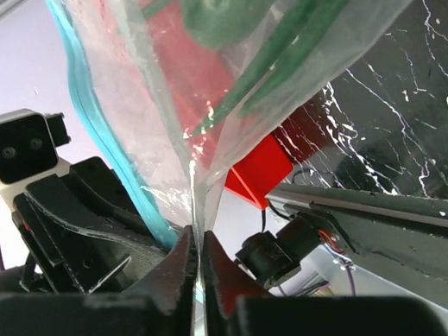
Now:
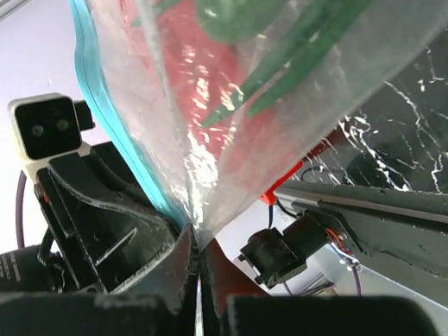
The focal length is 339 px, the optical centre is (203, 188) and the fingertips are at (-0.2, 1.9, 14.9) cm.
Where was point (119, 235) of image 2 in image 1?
[111, 262]
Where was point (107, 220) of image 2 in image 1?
[97, 247]
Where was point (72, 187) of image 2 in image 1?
[55, 214]
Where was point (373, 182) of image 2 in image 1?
[362, 186]
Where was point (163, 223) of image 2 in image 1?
[160, 254]
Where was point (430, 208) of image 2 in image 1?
[419, 210]
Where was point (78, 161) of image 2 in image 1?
[57, 184]
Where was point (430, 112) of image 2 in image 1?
[415, 121]
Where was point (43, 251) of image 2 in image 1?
[26, 277]
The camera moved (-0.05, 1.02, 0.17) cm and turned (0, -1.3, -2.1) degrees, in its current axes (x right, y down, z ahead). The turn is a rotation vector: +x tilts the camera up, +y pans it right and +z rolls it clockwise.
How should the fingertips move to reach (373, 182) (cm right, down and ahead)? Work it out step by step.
In image 1: (362, 186)
Lens distortion: small
With the camera's turn undone = (362, 186) rotated by (0, 1.3, 2.1) degrees = (371, 192)
Shift in y = 192 − 182 = 10 px
Pixels from centre = 192 − 188 = 4 px
Depth = (focal length × move down − pixels from centre × move ahead) ÷ shift = (339 × 1.02 − 4 × 0.17) ÷ 10 = (345.78 − 0.68) ÷ 10 = 345.1 ÷ 10 = 34.5 cm
Right of the camera = (x − centre x) × depth ÷ focal length = (373 − 203) × 34.5 ÷ 339 = 17.3 cm
Down from the camera = (y − centre y) × depth ÷ focal length = (182 − 188) × 34.5 ÷ 339 = -0.6 cm
From the fingertips = (right, down, depth) − fingertips = (17.3, -0.6, 34.5) − (-0.2, 1.9, 14.9) = (17.5, -2.5, 19.6) cm
Between the fingers? no
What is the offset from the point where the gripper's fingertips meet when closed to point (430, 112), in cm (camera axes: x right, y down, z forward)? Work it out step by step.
In image 1: (415, 121)
Lens distortion: small
With the camera's turn undone = (415, 121) rotated by (0, 1.3, 2.1) degrees = (428, 128)
Shift in y = 128 − 112 = 16 px
Pixels from centre = 128 − 188 = -60 px
Depth = (focal length × move down − pixels from centre × move ahead) ÷ shift = (339 × 1.02 − (-60) × 0.17) ÷ 16 = (345.78 − (-10.2)) ÷ 16 = 355.98 ÷ 16 = 22.2 cm
Right of the camera = (x − centre x) × depth ÷ focal length = (430 − 203) × 22.2 ÷ 339 = 14.9 cm
Down from the camera = (y − centre y) × depth ÷ focal length = (112 − 188) × 22.2 ÷ 339 = -5.0 cm
From the fingertips = (right, down, depth) − fingertips = (14.9, -5.0, 22.2) − (-0.2, 1.9, 14.9) = (15.1, -6.9, 7.3) cm
Between the fingers? no
